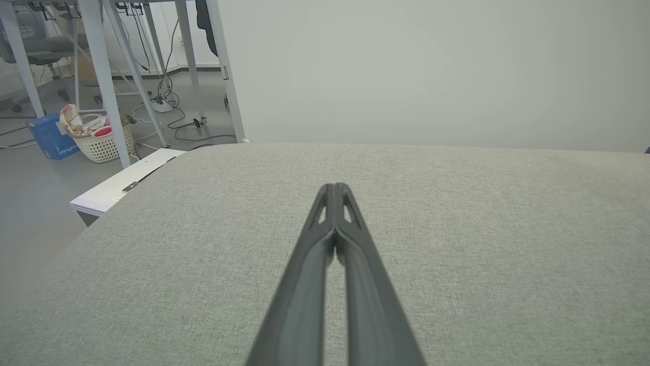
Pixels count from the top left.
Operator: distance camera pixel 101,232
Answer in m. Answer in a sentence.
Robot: Looking through the camera, pixel 101,232 is about 0.303m away.
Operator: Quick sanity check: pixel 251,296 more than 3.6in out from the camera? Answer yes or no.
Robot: yes
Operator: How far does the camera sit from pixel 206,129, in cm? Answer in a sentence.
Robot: The depth of pixel 206,129 is 150.9cm.
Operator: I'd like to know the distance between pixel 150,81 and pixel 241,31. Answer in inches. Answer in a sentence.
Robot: Measured point to point, pixel 150,81 and pixel 241,31 are 90.7in apart.
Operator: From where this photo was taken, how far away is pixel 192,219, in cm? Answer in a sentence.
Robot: From where the picture was taken, pixel 192,219 is about 30.5cm away.
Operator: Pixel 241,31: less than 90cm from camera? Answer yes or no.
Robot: yes
